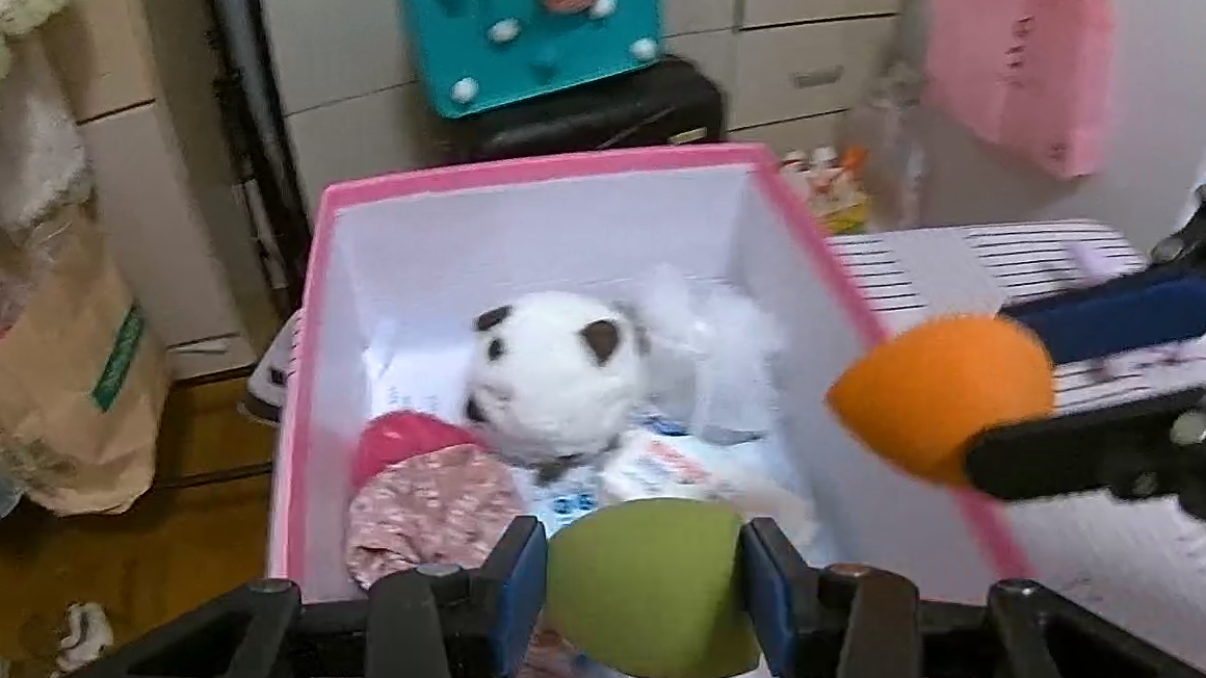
(1) Guess how far the white panda plush is from the lens. Use millimetres. Number only.
Solution: 307
(2) Judging by the image, how wide do you think the white panda plush is? Use millimetres. Number only.
Solution: 75
(3) Checking: how far is the white panda plush @ 556,376 from the green sponge ball @ 643,593? Use millimetres. Number only.
Solution: 169
(4) For this image, determine the depth of the green sponge ball. Use millimetres. Number only.
Solution: 146
